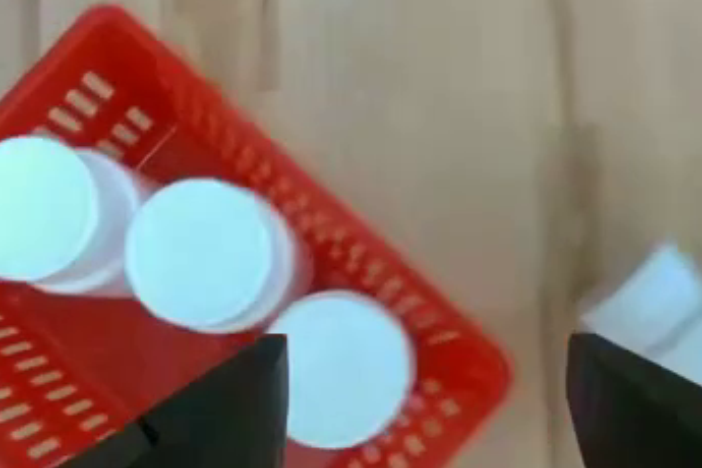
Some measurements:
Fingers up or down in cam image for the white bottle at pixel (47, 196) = Up
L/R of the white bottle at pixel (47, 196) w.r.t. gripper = Left
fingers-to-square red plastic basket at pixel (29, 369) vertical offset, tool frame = Down 5.1 centimeters
